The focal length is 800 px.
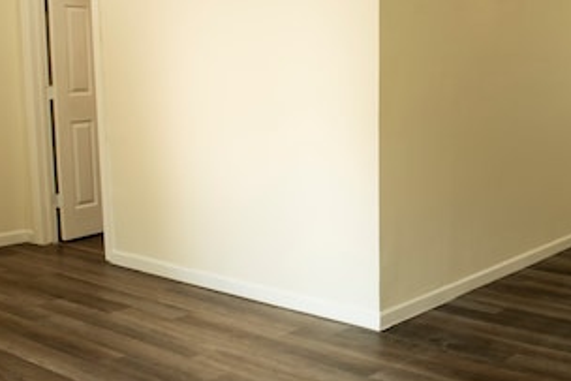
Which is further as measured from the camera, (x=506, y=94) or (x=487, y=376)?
(x=506, y=94)

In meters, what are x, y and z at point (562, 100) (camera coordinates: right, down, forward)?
(1.89, -0.62, 5.29)

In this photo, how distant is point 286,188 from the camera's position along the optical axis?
168 inches

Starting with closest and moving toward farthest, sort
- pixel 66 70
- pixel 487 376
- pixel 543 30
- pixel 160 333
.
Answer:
pixel 487 376, pixel 160 333, pixel 543 30, pixel 66 70

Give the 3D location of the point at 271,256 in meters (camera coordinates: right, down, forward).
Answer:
(-0.07, 0.36, 4.42)

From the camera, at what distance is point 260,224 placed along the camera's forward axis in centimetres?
445

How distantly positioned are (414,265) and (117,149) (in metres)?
2.16

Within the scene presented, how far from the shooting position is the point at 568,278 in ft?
15.8

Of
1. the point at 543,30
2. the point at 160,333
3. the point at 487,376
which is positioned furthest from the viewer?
the point at 543,30

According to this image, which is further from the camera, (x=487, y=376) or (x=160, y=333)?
(x=160, y=333)

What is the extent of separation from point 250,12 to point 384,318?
174 cm

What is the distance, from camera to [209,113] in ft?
15.2

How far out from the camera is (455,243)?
4.41 meters

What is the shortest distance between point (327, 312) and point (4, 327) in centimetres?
161

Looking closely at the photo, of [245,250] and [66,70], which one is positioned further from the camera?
[66,70]

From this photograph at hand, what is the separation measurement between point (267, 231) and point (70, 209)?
2268 mm

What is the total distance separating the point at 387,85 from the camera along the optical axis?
3.81m

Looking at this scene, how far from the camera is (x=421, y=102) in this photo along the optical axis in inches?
159

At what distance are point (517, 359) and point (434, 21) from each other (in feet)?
5.71

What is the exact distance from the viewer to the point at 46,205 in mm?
6016

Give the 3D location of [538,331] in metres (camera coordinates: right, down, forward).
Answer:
(1.27, 0.71, 3.91)

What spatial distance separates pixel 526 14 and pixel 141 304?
9.32 ft

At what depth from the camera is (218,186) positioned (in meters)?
4.65
